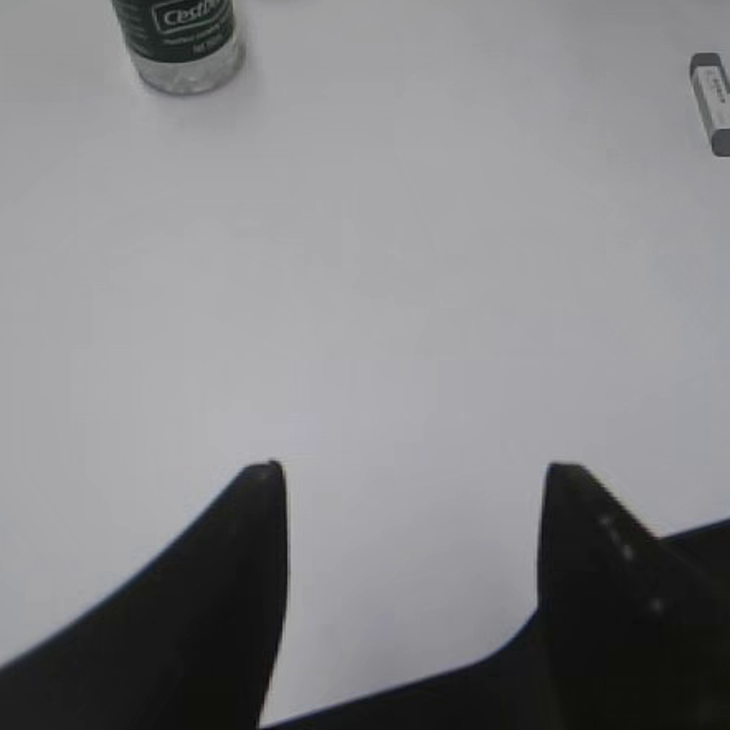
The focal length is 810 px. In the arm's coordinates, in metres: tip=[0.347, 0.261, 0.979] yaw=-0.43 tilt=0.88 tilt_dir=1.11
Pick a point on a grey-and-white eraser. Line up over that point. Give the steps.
Grey-and-white eraser: at (719, 111)
Where the gripper would land: (380, 667)
Offset right in the picture ~ 0.175 m
Offset up in the picture ~ 0.269 m
Picture right, in the arm's axes = (cos(yaw), sin(yaw)) = (cos(-0.43), sin(-0.43)) = (0.909, -0.417)
Picture up, in the arm's axes = (-sin(yaw), cos(yaw)) = (0.417, 0.909)
Move = offset right * picture right + offset up * picture up = 0.175 * (0.909, -0.417) + 0.269 * (0.417, 0.909) = (0.271, 0.172) m
New position = tip + move = (0.347, 0.261) + (0.271, 0.172) = (0.618, 0.433) m
Length of the move = sqrt(0.271**2 + 0.172**2) = 0.321 m
Lined up to begin with (within 0.02 m)? 0.321 >= 0.02, so no
